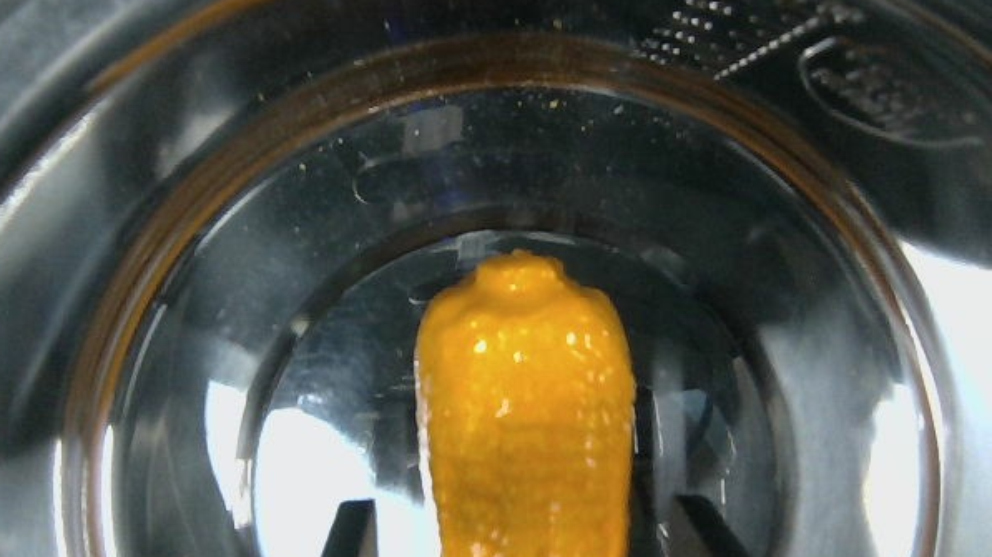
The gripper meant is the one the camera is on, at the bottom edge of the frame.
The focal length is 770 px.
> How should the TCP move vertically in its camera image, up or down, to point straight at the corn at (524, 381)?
up
